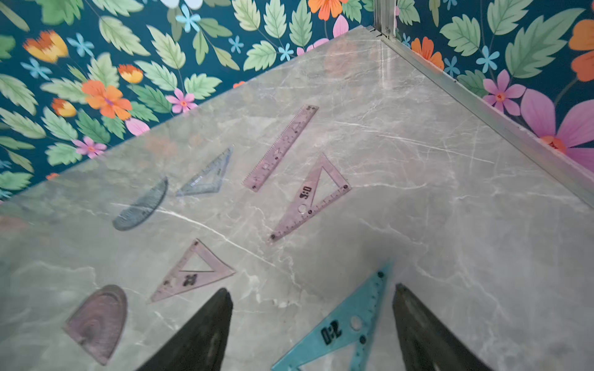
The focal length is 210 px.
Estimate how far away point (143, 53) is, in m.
0.383
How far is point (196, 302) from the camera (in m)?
0.222
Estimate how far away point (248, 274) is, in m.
0.221
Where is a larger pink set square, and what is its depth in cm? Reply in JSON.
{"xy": [303, 201], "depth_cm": 24.8}
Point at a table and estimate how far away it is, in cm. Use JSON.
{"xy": [449, 225], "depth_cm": 18.8}
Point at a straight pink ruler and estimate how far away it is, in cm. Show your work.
Location: (279, 149)
Edges: (248, 188), (311, 105)
Span in pixels = √((311 - 248)² + (188 - 105)²) = 104 px
True span ≈ 16.1 cm
Distance = focal length × true span / span in pixels = 210 × 16.1 / 104 = 32.5 cm
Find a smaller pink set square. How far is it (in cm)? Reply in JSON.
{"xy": [189, 279], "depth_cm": 23.9}
